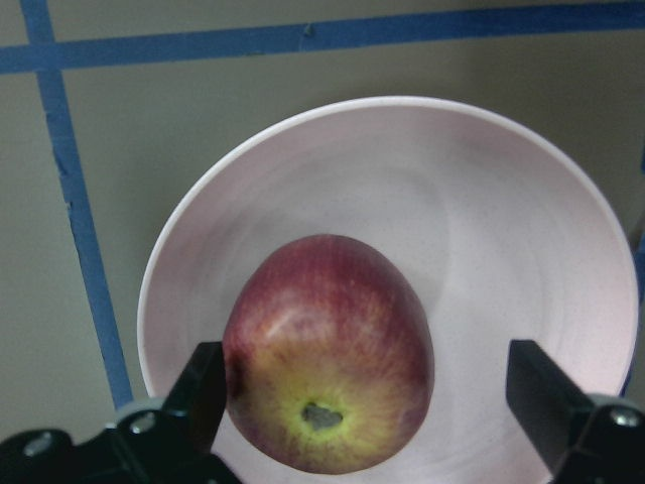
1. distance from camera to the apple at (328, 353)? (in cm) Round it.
The depth is 14 centimeters.
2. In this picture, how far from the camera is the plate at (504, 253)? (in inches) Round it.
It's 8 inches away.
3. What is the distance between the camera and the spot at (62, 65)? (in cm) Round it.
The depth is 18 centimeters.
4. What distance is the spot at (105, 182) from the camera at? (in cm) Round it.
19 centimeters from the camera.
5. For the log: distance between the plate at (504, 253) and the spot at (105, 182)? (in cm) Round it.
I'd say 17 centimeters.
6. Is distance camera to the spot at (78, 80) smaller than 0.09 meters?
No.
